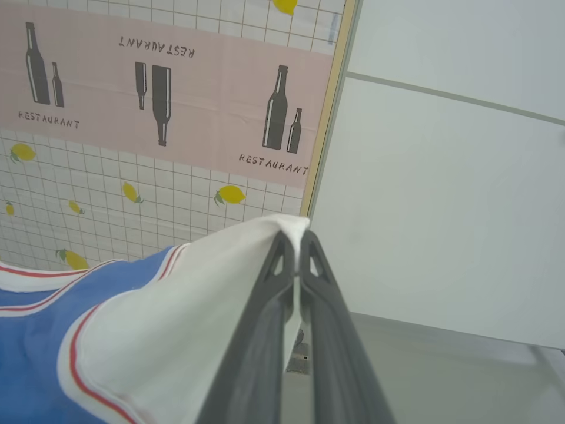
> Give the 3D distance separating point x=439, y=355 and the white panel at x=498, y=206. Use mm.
621 mm
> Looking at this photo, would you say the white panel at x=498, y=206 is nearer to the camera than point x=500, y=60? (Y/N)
N
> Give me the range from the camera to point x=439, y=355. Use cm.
111.1 cm
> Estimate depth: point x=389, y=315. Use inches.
44.0 in
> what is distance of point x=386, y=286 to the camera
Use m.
1.057 m
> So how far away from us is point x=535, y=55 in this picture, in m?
0.684 m
